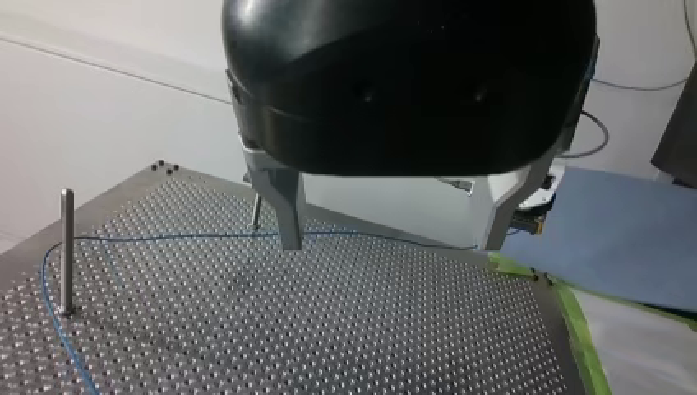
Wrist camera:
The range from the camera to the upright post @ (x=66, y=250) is 54 centimetres.
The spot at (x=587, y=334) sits 83 centimetres from the camera.
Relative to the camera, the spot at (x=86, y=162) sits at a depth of 157 centimetres.
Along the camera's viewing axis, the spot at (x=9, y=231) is 172 centimetres out.
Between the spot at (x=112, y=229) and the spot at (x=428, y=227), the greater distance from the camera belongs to the spot at (x=428, y=227).
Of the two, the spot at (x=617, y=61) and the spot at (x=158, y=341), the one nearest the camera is the spot at (x=158, y=341).
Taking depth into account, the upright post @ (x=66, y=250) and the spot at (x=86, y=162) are 117 centimetres apart.
